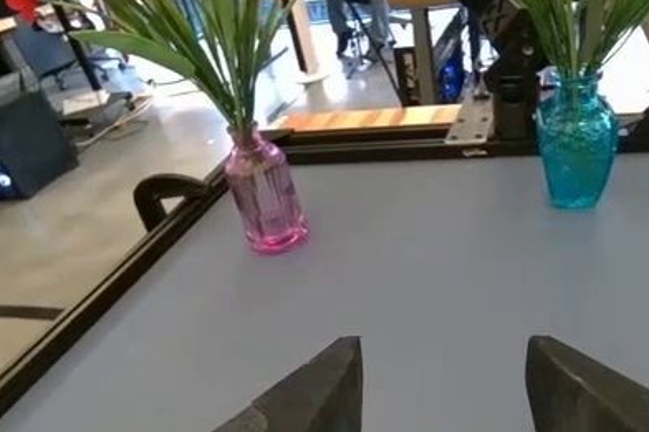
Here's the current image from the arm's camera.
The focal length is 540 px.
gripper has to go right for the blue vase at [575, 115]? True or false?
true
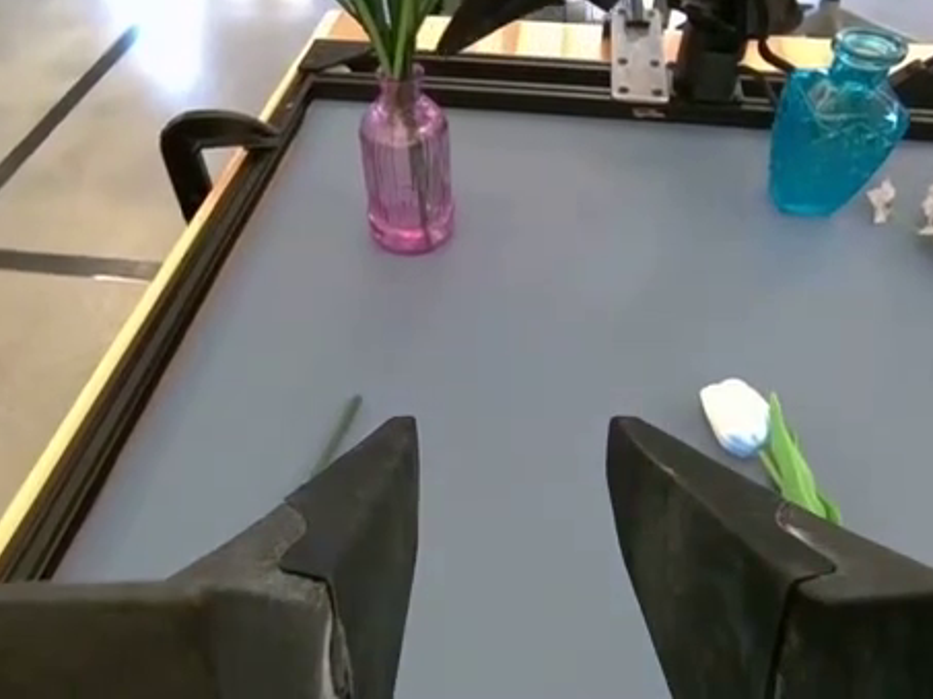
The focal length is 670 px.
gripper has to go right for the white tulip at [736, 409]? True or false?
true
